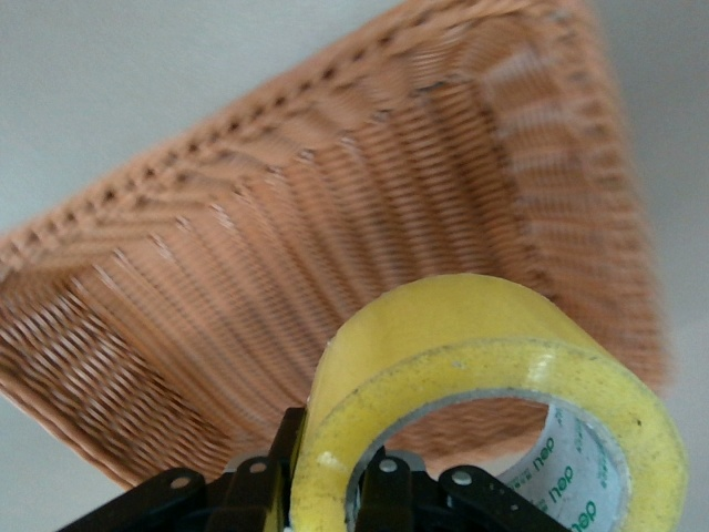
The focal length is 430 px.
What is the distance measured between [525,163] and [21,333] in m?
0.304

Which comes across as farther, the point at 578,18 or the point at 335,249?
the point at 335,249

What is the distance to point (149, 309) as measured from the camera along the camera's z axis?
28.7 cm

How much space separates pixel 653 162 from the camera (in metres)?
0.234

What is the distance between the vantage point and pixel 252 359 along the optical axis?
0.306 m

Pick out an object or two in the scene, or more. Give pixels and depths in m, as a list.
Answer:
- tape [475,333]: 0.104 m
- brown basket [332,201]: 0.245 m

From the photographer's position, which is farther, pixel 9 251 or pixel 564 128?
pixel 9 251

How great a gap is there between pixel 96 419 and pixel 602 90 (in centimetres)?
33.2

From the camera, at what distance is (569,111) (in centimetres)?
16.8

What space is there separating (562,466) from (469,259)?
0.134 m

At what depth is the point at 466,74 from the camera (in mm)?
205

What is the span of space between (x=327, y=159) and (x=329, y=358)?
0.409 ft

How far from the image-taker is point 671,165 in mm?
235

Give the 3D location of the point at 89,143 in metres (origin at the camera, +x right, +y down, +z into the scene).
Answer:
(-0.150, -0.071, 0.238)

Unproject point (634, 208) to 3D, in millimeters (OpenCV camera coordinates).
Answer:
(116, -26, 179)

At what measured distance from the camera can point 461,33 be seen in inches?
6.27

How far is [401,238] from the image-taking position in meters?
0.256

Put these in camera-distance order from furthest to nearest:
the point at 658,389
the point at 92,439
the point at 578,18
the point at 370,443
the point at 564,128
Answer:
the point at 92,439, the point at 658,389, the point at 564,128, the point at 578,18, the point at 370,443
